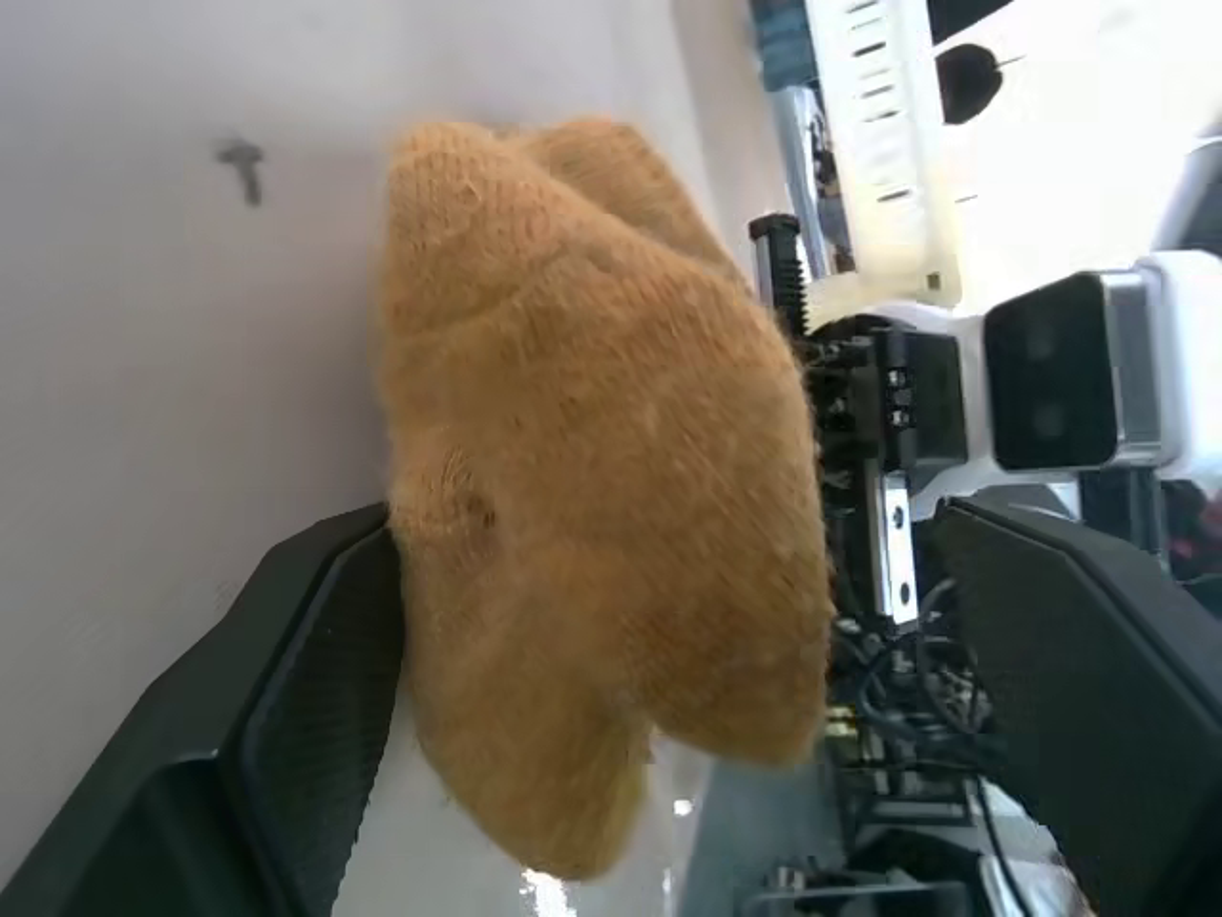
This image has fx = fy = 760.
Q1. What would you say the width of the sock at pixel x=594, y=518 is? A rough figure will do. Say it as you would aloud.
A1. forty-seven millimetres

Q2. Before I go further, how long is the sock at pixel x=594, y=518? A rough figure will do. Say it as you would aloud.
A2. eighty-nine millimetres

